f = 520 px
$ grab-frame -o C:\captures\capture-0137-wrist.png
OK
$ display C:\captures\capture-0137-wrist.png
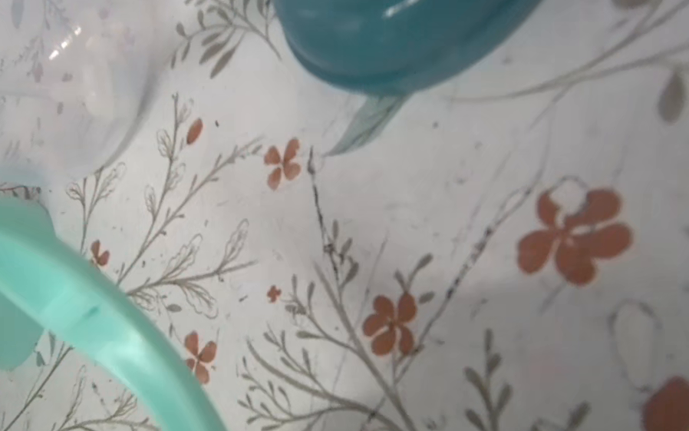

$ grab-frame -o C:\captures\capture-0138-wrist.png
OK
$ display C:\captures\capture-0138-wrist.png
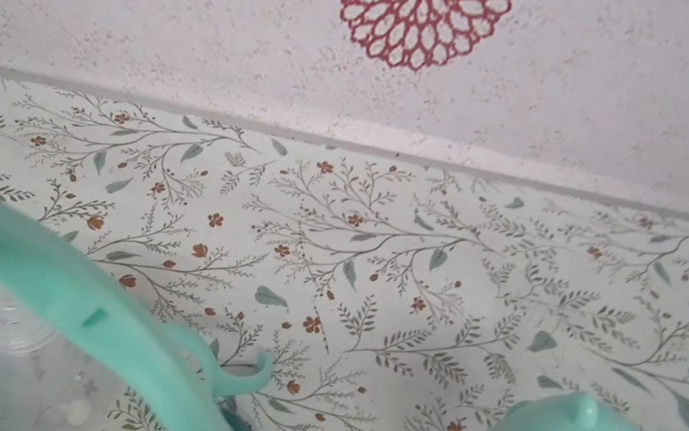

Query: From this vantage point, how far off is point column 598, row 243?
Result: 62.6 cm
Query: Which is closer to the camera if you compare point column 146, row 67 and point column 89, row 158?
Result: Point column 89, row 158
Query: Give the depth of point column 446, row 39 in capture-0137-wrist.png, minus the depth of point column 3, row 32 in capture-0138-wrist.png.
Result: -48.0 cm
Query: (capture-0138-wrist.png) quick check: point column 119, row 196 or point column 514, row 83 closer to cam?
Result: Point column 119, row 196
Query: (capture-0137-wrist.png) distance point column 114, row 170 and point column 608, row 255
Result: 15.1 cm
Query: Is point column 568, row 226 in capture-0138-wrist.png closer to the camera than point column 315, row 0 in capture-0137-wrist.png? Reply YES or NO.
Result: NO
